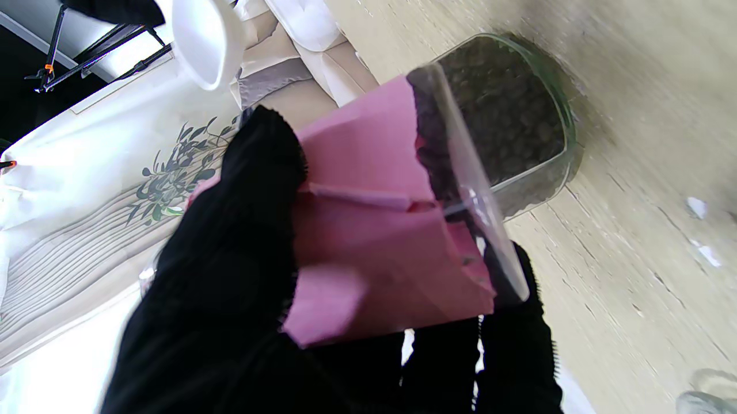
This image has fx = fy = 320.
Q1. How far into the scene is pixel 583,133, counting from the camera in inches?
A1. 6.7 inches

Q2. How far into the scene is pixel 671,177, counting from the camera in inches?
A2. 5.2 inches

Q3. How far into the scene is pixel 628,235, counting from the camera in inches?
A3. 7.0 inches

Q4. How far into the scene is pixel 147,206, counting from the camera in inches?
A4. 28.0 inches

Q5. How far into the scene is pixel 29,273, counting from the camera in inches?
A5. 30.1 inches

